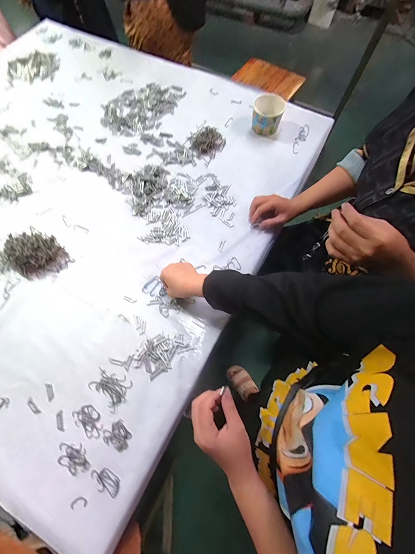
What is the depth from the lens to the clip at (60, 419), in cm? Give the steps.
Opposite edges: (60, 410), (62, 431)
Actual size across the line of sight ≈ 4.3 cm
Size in the image = √((62 − 60)² + (431 − 410)²) = 21 px
Focal length ≈ 240 px
Depth = focal length × actual size / size in the image = 240 × 4.3 / 21 = 49.1 cm
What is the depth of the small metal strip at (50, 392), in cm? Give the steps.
Opposite edges: (47, 383), (51, 402)
Actual size across the line of sight ≈ 4.0 cm
Size in the image = √((51 − 47)² + (402 − 383)²) = 19 px
Depth = focal length × actual size / size in the image = 240 × 4.0 / 19 = 50.5 cm
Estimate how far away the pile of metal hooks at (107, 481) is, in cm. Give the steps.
Opposite edges: (110, 470), (111, 497)
Actual size across the line of sight ≈ 4.9 cm
Size in the image = √((111 − 110)² + (497 − 470)²) = 27 px
Depth = focal length × actual size / size in the image = 240 × 4.9 / 27 = 43.6 cm
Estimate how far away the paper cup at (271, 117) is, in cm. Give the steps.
Opposite edges: (268, 93), (268, 136)
Actual size across the line of sight ≈ 13.3 cm
Size in the image = 136 − 93 = 43 px
Depth = focal length × actual size / size in the image = 240 × 13.3 / 43 = 74.2 cm
